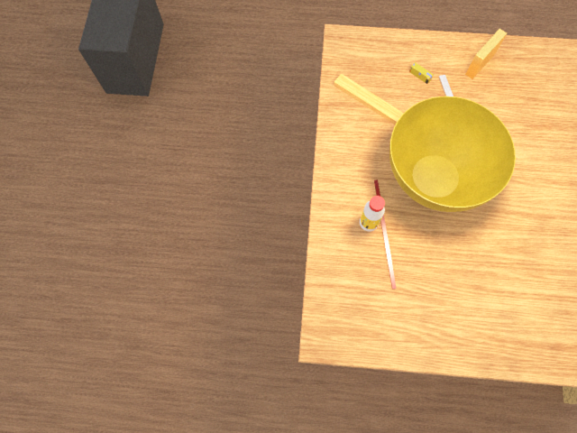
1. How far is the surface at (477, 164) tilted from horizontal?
around 49 deg
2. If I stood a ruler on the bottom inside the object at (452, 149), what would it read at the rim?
around 132 millimetres
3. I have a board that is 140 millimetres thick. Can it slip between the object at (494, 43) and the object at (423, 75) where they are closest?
no
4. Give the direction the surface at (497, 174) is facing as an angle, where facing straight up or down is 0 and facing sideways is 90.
around 66 deg
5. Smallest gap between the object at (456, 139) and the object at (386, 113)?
around 64 millimetres
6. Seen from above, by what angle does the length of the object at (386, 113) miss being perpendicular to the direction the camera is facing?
around 38 deg
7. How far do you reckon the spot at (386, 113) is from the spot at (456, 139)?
around 174 millimetres
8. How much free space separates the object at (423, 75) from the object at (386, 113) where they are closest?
around 113 millimetres
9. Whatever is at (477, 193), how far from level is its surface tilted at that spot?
around 54 deg
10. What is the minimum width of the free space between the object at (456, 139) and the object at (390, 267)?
around 55 millimetres
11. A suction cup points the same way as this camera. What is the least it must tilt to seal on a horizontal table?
around 20 deg
